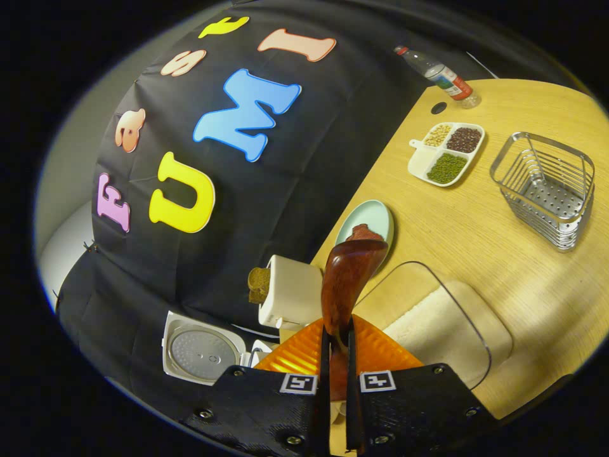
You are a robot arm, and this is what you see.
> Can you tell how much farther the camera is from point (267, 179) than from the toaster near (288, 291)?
Around 0.267 metres deeper.
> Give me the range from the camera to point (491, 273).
That's 0.160 metres.
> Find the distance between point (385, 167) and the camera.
Around 0.512 metres.
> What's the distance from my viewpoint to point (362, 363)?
0.075 metres, roughly.
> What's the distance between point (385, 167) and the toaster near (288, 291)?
Roughly 0.447 metres.
